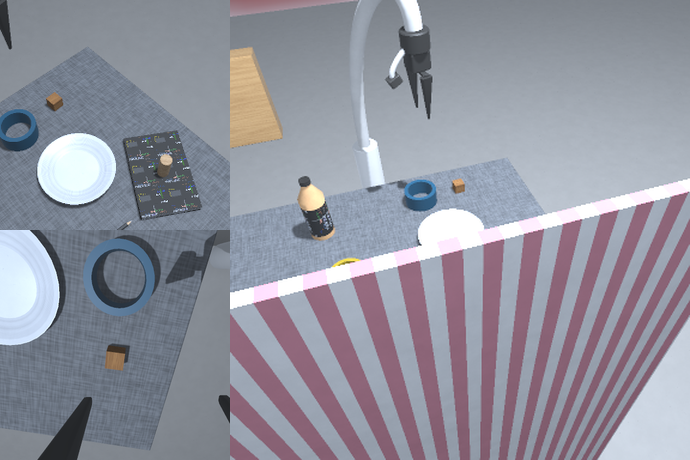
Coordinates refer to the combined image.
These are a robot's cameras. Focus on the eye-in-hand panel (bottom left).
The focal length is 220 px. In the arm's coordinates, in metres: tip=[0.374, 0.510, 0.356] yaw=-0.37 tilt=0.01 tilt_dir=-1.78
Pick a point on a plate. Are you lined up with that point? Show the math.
Plate: pixel (16, 284)
Spot straight below the gripper: (141, 310)
Error right in the image ≈ -0.197 m
Error up in the image ≈ 0.044 m
Image right, in the arm's axes = (cos(yaw), sin(yaw)) = (cos(-0.37), sin(-0.37)) = (0.932, -0.362)
Image up, in the arm's axes = (-sin(yaw), cos(yaw)) = (0.362, 0.932)
Move = error right × image right + error up × image up = -0.197 × (0.932, -0.362) + 0.044 × (0.362, 0.932) = (-0.168, 0.112) m
New position = tip + move = (0.374, 0.510) + (-0.168, 0.112) = (0.206, 0.622) m
Length of the move = √((-0.168)² + 0.112²) = 0.202 m
Lined up (within 0.02 m)? 0.202 ≥ 0.02, so no
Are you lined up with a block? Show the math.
Block: pixel (115, 357)
Spot straight below the gripper: (141, 310)
Error right in the image ≈ -0.046 m
Error up in the image ≈ -0.073 m
Image right, in the arm's axes = (cos(yaw), sin(yaw)) = (cos(-0.37), sin(-0.37)) = (0.932, -0.362)
Image up, in the arm's axes = (-sin(yaw), cos(yaw)) = (0.362, 0.932)
Move = error right × image right + error up × image up = -0.046 × (0.932, -0.362) + (-0.073) × (0.362, 0.932) = (-0.069, -0.051) m
New position = tip + move = (0.374, 0.510) + (-0.069, -0.051) = (0.305, 0.459) m
Length of the move = √((-0.069)² + (-0.051)²) = 0.086 m
Lined up (within 0.02 m)? 0.086 ≥ 0.02, so no
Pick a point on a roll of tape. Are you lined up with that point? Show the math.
Roll of tape: pixel (93, 281)
Spot straight below the gripper: (141, 310)
Error right in the image ≈ -0.071 m
Error up in the image ≈ 0.048 m
Image right, in the arm's axes = (cos(yaw), sin(yaw)) = (cos(-0.37), sin(-0.37)) = (0.932, -0.362)
Image up, in the arm's axes = (-sin(yaw), cos(yaw)) = (0.362, 0.932)
Move = error right × image right + error up × image up = -0.071 × (0.932, -0.362) + 0.048 × (0.362, 0.932) = (-0.049, 0.070) m
New position = tip + move = (0.374, 0.510) + (-0.049, 0.070) = (0.325, 0.580) m
Length of the move = √((-0.049)² + 0.070²) = 0.085 m
Lined up (within 0.02 m)? 0.085 ≥ 0.02, so no
